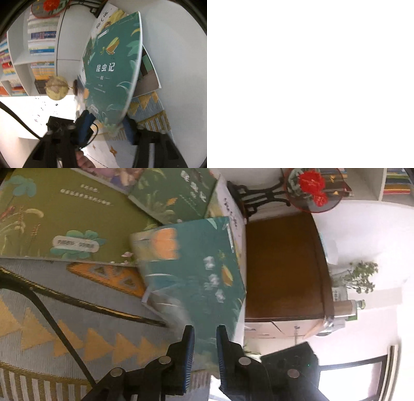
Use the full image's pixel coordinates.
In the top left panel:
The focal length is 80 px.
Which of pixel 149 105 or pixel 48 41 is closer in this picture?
pixel 149 105

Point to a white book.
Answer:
[103, 20]

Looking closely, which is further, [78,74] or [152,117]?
[78,74]

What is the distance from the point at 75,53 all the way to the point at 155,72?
0.502 m

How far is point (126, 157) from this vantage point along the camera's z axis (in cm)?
13.9

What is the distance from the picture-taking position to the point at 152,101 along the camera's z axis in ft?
0.332

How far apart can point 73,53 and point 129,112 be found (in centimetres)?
48.6

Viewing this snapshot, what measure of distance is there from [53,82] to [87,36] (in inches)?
14.46

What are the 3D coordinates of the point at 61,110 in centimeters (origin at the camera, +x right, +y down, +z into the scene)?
(-103.9, 45.8, 171.1)

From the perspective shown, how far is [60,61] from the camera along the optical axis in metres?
0.465

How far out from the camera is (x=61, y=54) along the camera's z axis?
16.71 inches

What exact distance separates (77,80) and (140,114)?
555mm

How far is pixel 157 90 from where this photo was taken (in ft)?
0.307

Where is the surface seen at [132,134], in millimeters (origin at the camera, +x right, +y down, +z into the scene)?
(30, 47, 74)

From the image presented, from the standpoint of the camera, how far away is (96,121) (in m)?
0.281

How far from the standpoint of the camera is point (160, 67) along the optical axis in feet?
0.285

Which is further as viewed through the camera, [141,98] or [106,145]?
[106,145]

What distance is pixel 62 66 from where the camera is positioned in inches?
19.93

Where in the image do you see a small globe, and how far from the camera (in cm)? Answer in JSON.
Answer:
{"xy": [56, 89], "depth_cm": 46.7}
